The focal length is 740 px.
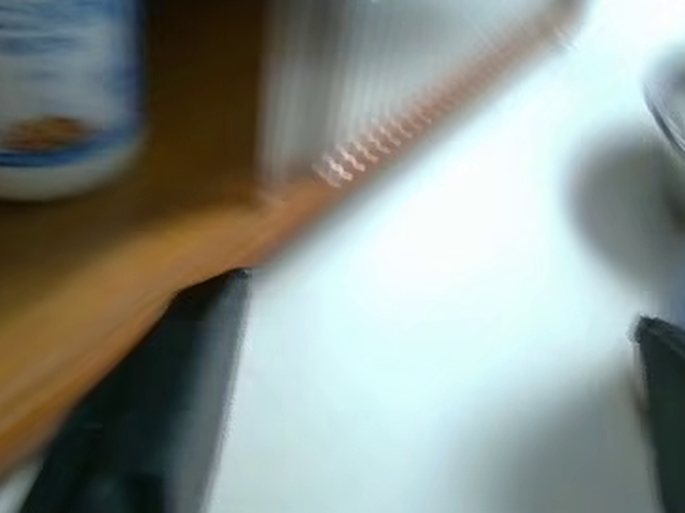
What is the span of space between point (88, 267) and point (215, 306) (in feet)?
0.446

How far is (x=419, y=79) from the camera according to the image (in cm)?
30.1

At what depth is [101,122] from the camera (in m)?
0.230

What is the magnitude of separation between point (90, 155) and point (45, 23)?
0.149ft

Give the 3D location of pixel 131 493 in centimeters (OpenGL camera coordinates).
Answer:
(-2.0, -2.3, -7.2)

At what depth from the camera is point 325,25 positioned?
0.227m

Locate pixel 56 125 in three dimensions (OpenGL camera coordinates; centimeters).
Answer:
(-8.3, 3.8, -22.1)

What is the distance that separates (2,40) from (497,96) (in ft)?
0.831

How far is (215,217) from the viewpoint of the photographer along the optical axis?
243mm

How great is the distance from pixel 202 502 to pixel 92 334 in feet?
0.410

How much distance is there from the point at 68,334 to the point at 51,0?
0.288ft

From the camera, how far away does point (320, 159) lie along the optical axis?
0.860 ft

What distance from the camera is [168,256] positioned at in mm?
228

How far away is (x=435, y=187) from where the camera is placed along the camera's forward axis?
31.3 cm

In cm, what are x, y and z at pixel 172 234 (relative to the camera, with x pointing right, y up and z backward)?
(-5.3, 0.7, -23.6)

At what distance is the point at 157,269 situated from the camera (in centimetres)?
22.4

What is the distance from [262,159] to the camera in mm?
263
